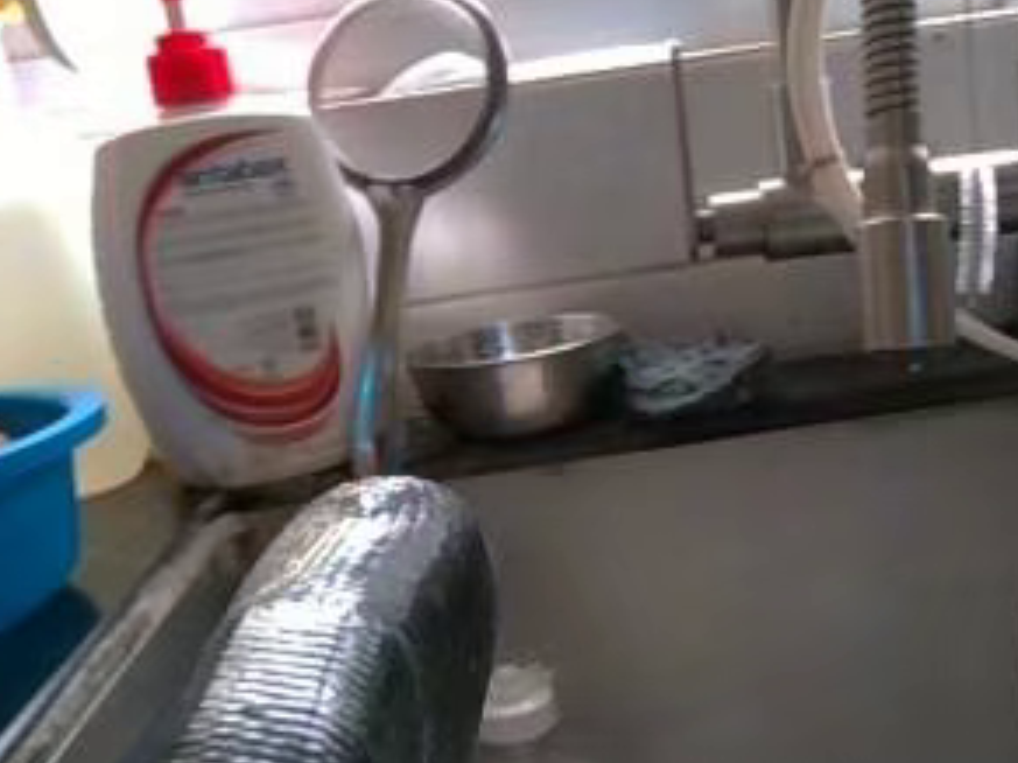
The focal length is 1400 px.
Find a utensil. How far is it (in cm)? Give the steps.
Position in the image: (509, 379)
Edge pixels: (420, 392), (614, 364)
Size in pixels = √((614 − 420)² + (392 − 364)²) = 196 px
Real size ≈ 7.3 cm
Distance from the camera = focal length × real size / size in pixels = 1400 × 7.3 / 196 = 52.1 cm
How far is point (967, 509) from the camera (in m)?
0.541
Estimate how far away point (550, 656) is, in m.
0.545
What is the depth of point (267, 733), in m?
0.064
